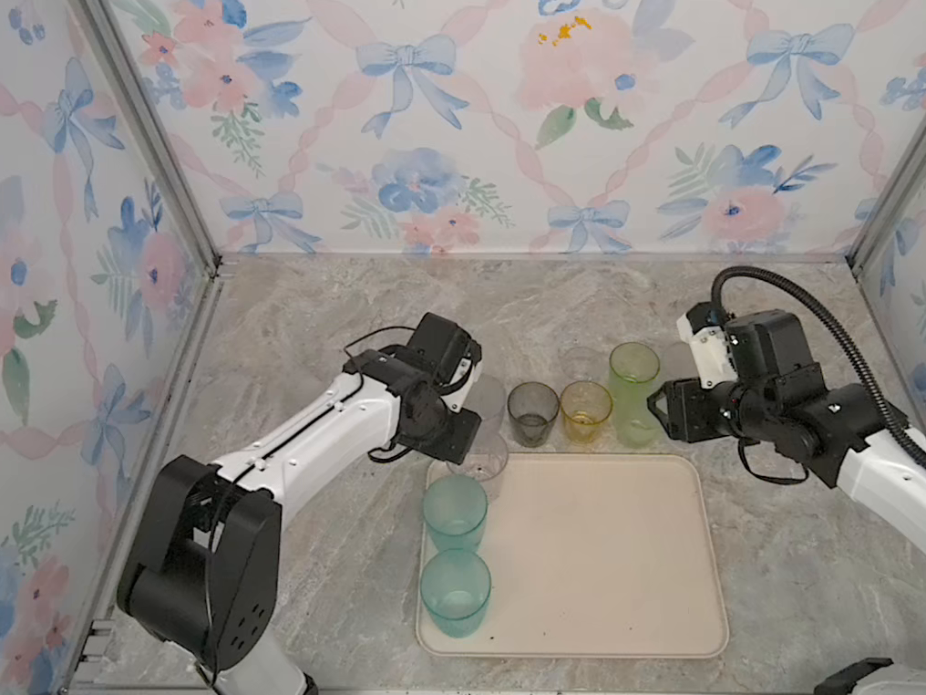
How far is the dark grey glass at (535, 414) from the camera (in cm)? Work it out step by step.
Actual size ≈ 9.7 cm
Opposite edges: (535, 380), (535, 448)
Apparent size = 448 − 380 = 68 px
Focal length ≈ 680 px
Depth = focal length × actual size ÷ apparent size = 680 × 9.7 ÷ 68 = 97.0 cm
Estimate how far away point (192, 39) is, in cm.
96.5
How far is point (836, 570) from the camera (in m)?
0.888
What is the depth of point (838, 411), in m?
0.572
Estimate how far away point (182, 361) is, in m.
1.156
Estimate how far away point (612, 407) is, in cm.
95.4
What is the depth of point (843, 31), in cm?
96.9
